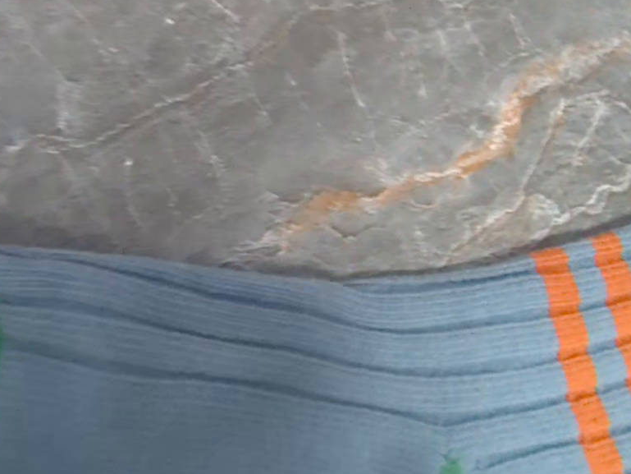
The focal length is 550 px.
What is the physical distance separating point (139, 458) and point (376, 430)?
6.0cm

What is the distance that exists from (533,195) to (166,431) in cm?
12.0

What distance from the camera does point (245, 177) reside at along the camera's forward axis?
0.151m

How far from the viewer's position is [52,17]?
14.4cm

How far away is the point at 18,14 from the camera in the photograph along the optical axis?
0.467 ft

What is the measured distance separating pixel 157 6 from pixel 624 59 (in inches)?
5.77

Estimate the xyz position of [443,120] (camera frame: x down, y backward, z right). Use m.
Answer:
(-0.033, -0.165, 0.038)

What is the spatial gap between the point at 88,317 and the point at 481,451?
10.8cm

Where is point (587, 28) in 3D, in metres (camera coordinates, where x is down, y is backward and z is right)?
(-0.063, -0.178, 0.087)

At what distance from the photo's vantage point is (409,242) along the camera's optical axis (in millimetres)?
159

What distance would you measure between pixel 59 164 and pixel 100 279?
3.2 centimetres

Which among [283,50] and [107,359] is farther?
[283,50]

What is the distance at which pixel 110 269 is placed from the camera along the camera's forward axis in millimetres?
134

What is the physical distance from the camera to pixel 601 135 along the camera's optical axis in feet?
0.574

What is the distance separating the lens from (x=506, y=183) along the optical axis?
16.7 cm

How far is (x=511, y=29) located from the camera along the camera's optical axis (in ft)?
0.565

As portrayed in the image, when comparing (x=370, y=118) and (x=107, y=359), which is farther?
(x=370, y=118)

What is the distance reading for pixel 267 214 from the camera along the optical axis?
0.495ft

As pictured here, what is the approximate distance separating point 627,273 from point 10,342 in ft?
0.553

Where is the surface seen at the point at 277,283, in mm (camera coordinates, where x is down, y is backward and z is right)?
(11, -147, -10)
